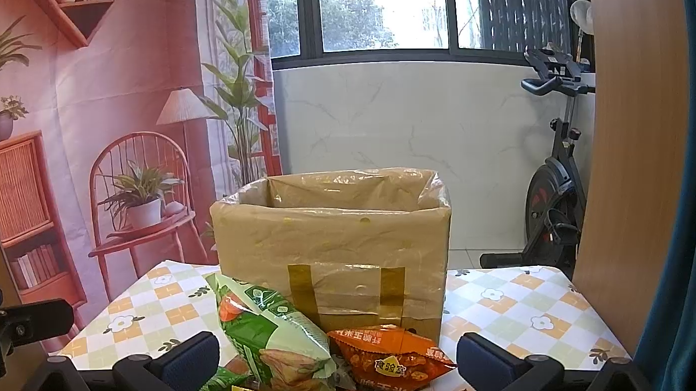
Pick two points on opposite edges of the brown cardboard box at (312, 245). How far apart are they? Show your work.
Actual size ~ 29.0 cm
Endpoints: (214, 237), (447, 257)
Apparent size = sqrt((447 - 214)**2 + (257 - 237)**2) = 234 px
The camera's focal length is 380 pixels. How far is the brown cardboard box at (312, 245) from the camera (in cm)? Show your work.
Depth = focal length * actual size / apparent size = 380 * 29.0 / 234 = 47.1 cm
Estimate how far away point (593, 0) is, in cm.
45.1
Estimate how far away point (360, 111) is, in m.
1.756
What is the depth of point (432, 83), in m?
1.655
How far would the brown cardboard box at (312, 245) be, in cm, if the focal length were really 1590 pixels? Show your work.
Depth = focal length * actual size / apparent size = 1590 * 29.0 / 234 = 197.1 cm
